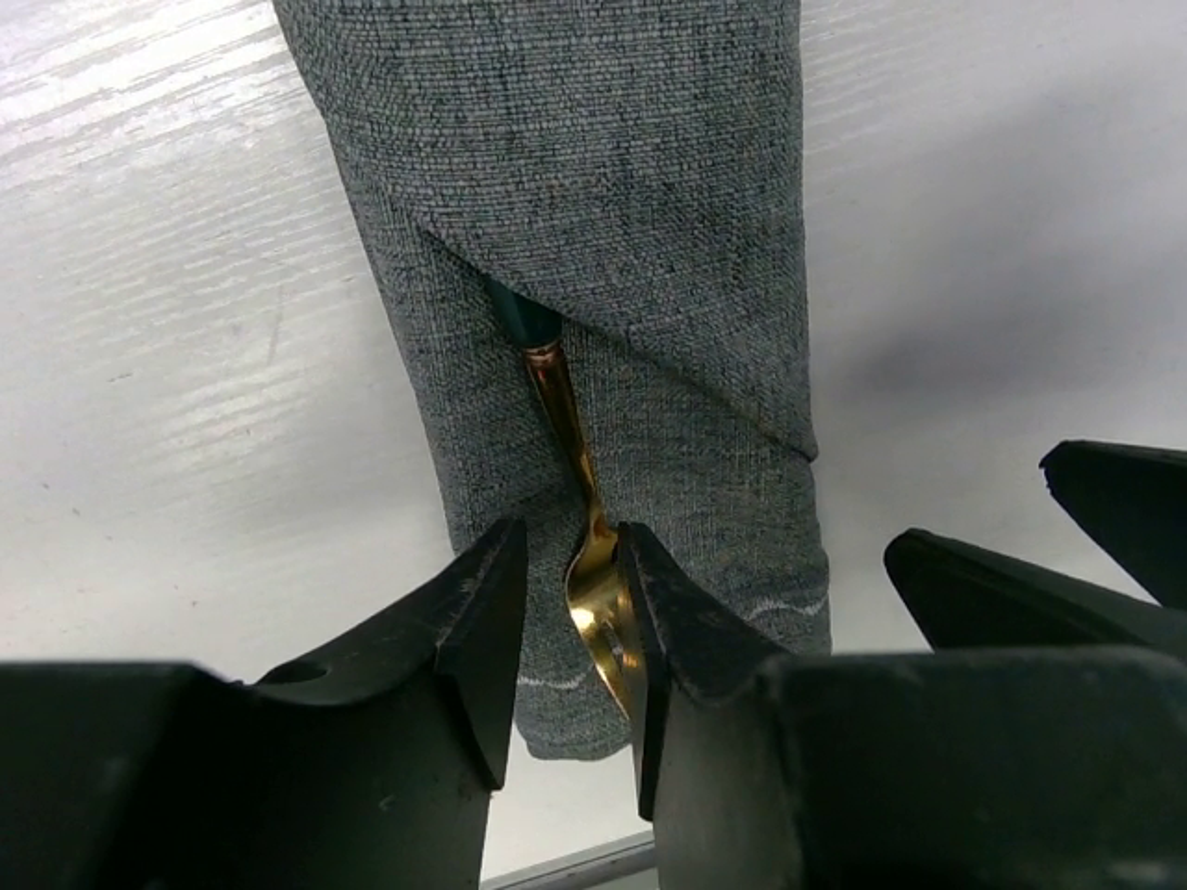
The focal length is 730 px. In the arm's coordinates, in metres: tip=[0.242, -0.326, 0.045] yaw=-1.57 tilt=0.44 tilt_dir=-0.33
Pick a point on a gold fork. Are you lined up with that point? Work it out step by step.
Gold fork: at (598, 575)
Going straight down, the gripper lands at: (564, 504)
Gap right in the image: about 0.007 m
Gap up in the image: about -0.020 m
Image right, in the arm's axes = (cos(yaw), sin(yaw)) = (cos(-1.57), sin(-1.57)) = (0.001, -1.000)
Image up, in the arm's axes = (-sin(yaw), cos(yaw)) = (1.000, 0.001)
Move = gap right * image right + gap up * image up = 0.007 * (0.001, -1.000) + (-0.020) * (1.000, 0.001) = (-0.020, -0.007) m
Goal = tip + move = (0.242, -0.326) + (-0.020, -0.007) = (0.222, -0.333) m
Distance to move = sqrt((-0.020)^2 + (-0.007)^2) = 0.021 m
Lined up (within 0.02 m)? 0.021 >= 0.02, so no
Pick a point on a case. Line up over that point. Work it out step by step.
Case: at (631, 241)
Going straight down, the gripper lands at: (564, 504)
Gap right in the image: about 0.013 m
Gap up in the image: about 0.058 m
Image right, in the arm's axes = (cos(yaw), sin(yaw)) = (cos(-1.57), sin(-1.57)) = (0.001, -1.000)
Image up, in the arm's axes = (-sin(yaw), cos(yaw)) = (1.000, 0.001)
Move = gap right * image right + gap up * image up = 0.013 * (0.001, -1.000) + 0.058 * (1.000, 0.001) = (0.058, -0.013) m
Goal = tip + move = (0.242, -0.326) + (0.058, -0.013) = (0.300, -0.339) m
Distance to move = sqrt(0.058^2 + (-0.013)^2) = 0.059 m
Lined up before moving (within 0.02 m)? 0.059 >= 0.02, so no
